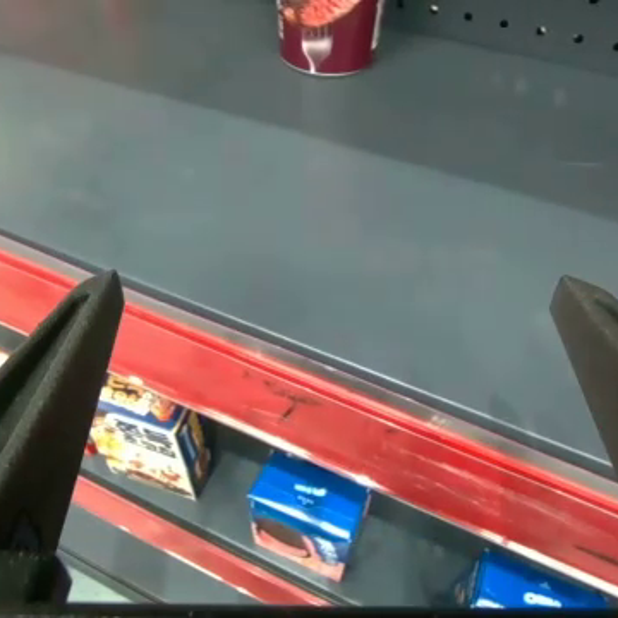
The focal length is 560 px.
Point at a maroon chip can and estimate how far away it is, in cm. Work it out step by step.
Location: (328, 28)
Endpoints: (280, 37), (378, 37)
Size in the image = 378 - 280 = 98 px
Real size ≈ 6.8 cm
Distance from the camera = focal length · real size / size in the image = 560 · 6.8 / 98 = 38.9 cm
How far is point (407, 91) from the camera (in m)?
0.38
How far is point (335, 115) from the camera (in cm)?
36.5
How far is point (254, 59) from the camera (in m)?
0.41
